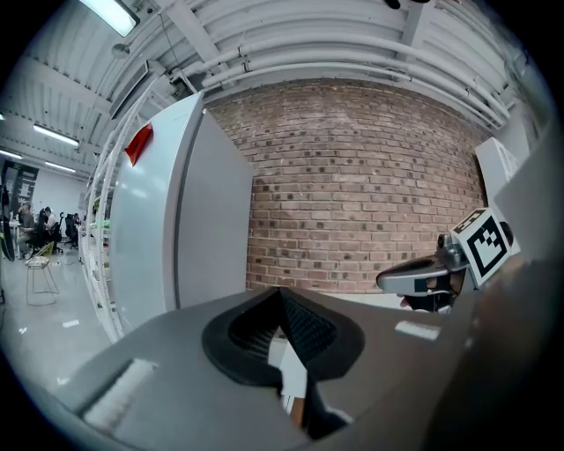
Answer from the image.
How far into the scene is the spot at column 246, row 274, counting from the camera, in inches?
33.2
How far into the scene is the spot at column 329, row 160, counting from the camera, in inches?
31.0
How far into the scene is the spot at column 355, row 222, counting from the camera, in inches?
28.6
